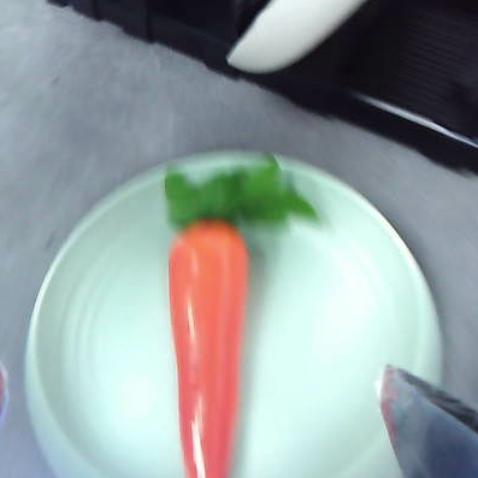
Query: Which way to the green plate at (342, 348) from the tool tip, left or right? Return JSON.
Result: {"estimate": "right"}
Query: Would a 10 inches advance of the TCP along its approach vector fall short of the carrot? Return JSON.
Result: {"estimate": false}
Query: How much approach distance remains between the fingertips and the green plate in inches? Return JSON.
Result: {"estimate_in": 5.1}
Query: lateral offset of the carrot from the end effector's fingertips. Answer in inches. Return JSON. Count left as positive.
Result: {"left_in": -0.2}
